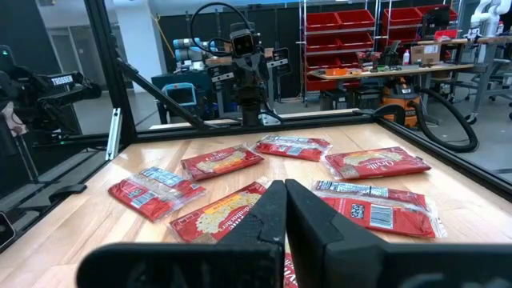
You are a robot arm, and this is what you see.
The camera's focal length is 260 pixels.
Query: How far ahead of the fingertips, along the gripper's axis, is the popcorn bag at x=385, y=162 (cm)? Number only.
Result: 34.1
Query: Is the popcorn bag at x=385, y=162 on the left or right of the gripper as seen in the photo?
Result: right
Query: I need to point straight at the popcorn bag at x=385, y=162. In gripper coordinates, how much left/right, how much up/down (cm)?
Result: right 22.5 / down 14.1
